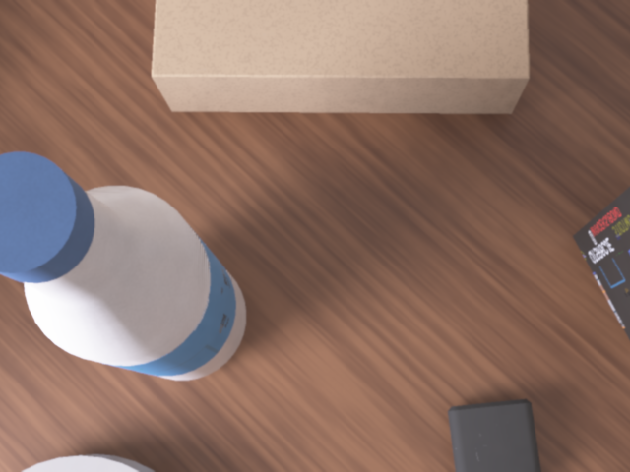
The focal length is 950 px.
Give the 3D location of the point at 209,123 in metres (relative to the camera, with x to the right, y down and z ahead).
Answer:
(-0.053, -0.056, 0.473)

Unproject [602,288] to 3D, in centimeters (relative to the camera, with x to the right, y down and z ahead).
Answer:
(13.4, 2.4, 44.6)

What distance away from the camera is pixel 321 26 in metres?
0.426

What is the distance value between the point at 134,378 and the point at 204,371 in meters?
0.041

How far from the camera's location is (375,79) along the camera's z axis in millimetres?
423

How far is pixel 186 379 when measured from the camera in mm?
441

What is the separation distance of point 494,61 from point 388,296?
119mm

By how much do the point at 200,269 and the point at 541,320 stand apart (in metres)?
0.195

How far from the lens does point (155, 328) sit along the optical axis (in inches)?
12.01

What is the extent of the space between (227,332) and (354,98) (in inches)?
5.03

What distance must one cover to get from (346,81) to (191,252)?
0.145 meters

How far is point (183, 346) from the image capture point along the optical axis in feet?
1.126

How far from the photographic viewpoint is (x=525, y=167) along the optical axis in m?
0.461

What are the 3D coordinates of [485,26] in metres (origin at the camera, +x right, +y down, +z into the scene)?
(0.075, -0.093, 0.423)

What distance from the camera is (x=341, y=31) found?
42.5cm

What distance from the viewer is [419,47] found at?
16.62 inches

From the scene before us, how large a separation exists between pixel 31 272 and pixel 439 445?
26.0cm

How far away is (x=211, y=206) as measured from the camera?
46.4cm
